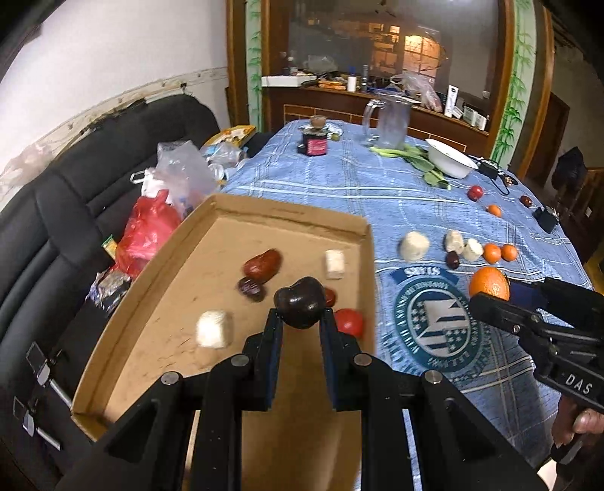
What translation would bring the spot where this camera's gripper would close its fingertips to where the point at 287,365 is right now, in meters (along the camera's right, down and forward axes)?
(-0.011, 0.055, 0.043)

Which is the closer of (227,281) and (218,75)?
(227,281)

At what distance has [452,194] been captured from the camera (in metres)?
0.383

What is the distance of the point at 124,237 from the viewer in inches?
19.34

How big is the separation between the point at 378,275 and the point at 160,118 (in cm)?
115.4

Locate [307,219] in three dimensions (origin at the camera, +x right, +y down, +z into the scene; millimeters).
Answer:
(7, -42, 279)

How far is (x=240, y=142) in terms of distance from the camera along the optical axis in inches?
38.56

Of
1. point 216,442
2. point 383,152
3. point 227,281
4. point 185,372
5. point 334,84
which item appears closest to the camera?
point 216,442

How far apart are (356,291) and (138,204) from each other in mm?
594

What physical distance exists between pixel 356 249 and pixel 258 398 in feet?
0.779

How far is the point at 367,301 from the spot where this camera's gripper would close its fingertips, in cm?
9.4

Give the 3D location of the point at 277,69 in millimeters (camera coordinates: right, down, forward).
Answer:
(-136, -1058, 1009)

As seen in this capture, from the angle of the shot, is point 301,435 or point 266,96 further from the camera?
point 266,96

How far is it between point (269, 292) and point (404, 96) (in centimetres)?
120.0

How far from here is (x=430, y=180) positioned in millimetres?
429

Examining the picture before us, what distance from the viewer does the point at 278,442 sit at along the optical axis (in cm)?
12.7

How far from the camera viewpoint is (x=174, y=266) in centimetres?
22.3

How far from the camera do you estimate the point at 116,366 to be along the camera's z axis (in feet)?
0.446

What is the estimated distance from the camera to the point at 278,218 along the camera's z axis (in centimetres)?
29.0

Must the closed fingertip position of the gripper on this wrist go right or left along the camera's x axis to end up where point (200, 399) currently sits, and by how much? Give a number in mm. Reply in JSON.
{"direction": "left", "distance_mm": 36}

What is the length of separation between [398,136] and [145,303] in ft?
1.957

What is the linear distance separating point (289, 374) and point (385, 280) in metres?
0.149

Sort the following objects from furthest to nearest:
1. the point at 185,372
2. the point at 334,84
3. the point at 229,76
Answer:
the point at 229,76
the point at 334,84
the point at 185,372

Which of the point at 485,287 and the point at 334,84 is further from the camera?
the point at 334,84

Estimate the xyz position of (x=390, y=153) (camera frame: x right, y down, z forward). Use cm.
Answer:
(21.8, -24.9, 50.3)

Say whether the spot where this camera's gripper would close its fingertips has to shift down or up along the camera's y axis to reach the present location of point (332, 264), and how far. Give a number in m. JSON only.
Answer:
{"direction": "up", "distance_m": 0.025}

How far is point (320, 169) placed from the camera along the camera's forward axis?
378 mm
